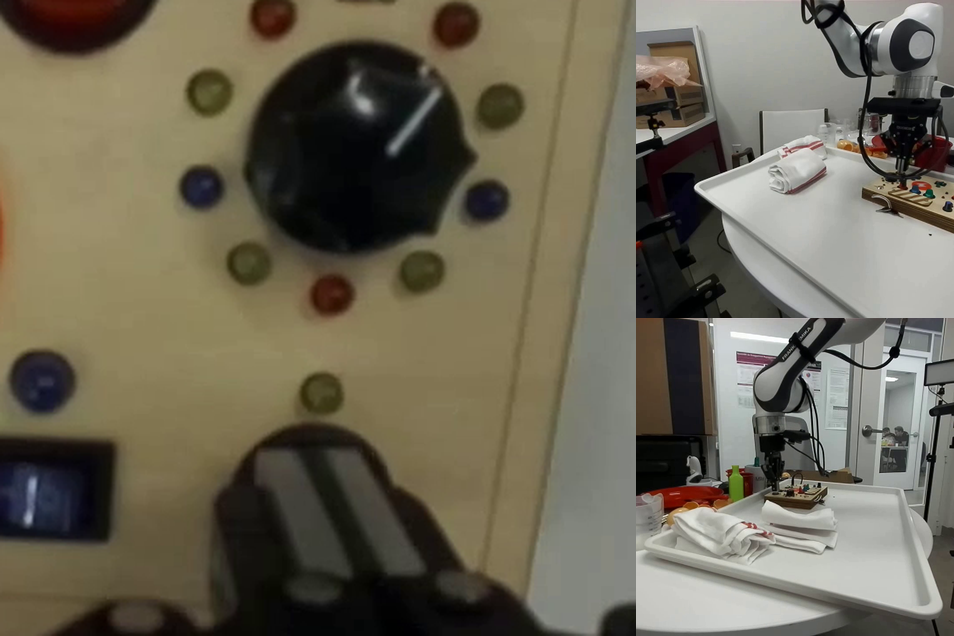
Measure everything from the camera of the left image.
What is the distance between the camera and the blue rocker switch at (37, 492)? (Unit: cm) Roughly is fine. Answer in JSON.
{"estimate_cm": 16}
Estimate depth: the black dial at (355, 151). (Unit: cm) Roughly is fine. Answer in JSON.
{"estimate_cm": 15}
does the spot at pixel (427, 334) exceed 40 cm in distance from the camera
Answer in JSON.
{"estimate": false}
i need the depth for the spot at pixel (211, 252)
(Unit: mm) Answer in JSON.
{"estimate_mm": 159}
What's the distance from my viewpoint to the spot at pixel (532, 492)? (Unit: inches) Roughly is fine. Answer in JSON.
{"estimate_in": 7}
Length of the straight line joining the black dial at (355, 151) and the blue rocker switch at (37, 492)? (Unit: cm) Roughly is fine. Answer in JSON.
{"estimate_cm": 6}
